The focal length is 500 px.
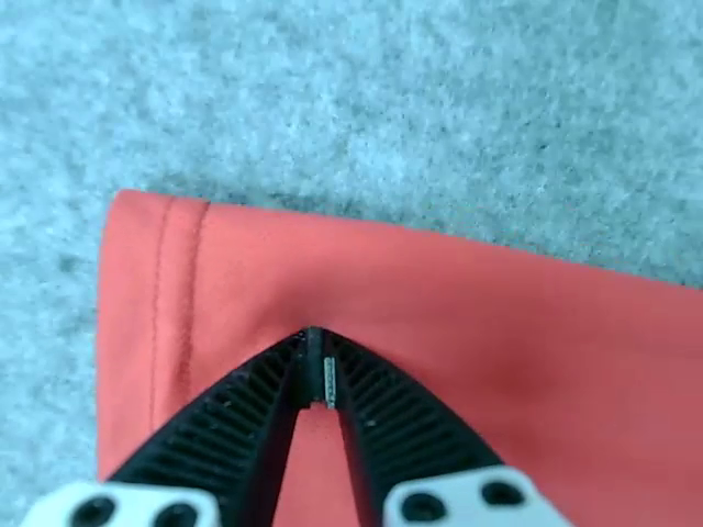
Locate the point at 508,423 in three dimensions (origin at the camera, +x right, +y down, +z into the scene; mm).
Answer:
(43, 42, 128)

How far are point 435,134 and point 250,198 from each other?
0.160ft

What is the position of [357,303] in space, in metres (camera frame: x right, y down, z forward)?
(0.005, 0.011, 0.126)

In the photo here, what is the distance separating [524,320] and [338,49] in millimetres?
80

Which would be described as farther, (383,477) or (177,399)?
(177,399)

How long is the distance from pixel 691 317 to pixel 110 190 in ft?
0.476

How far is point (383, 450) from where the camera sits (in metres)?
0.088

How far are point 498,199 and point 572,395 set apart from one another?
0.053 metres

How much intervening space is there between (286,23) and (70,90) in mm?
53

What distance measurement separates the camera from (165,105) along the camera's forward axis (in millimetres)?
120

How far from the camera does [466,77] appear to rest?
122mm

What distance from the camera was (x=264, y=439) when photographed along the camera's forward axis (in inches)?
3.63

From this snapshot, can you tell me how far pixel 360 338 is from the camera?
129 millimetres

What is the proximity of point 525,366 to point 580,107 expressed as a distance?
0.066 meters

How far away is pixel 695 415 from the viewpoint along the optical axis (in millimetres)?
125

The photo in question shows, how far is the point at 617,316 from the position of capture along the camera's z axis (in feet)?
0.402

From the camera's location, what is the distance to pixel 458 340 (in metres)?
0.126

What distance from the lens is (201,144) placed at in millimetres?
123

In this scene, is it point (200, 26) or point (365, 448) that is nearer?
point (365, 448)

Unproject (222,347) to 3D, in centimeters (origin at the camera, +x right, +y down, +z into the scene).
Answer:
(-2.9, 2.2, 12.5)

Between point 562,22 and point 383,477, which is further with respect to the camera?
point 562,22
